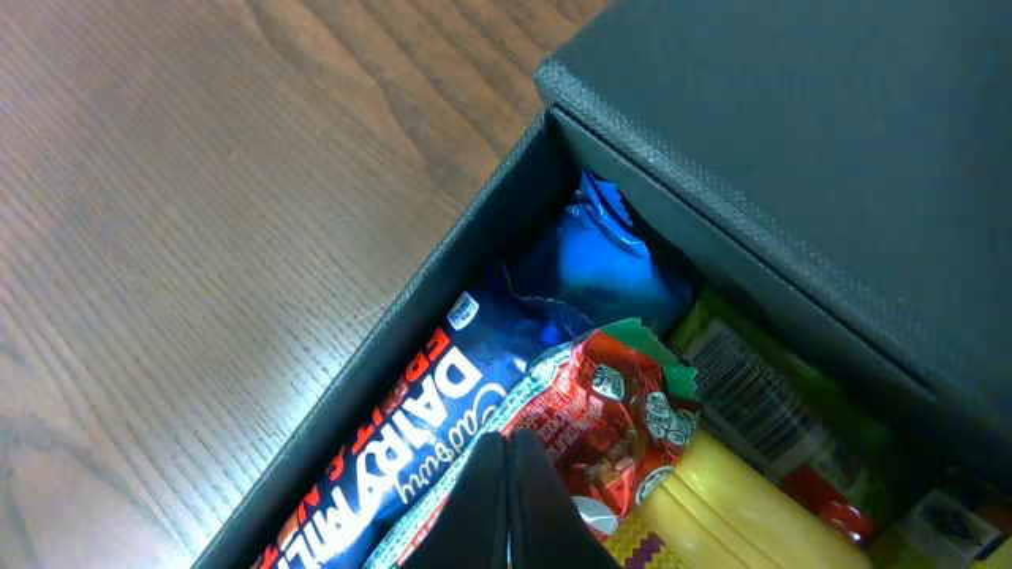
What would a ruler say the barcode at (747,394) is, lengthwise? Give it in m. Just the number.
0.035

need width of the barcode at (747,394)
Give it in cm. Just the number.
1.8

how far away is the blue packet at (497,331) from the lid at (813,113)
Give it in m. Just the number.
0.073

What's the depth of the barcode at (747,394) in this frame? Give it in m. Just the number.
0.131

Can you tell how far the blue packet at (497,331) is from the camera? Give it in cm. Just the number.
11.2

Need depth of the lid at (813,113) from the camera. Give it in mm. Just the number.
90

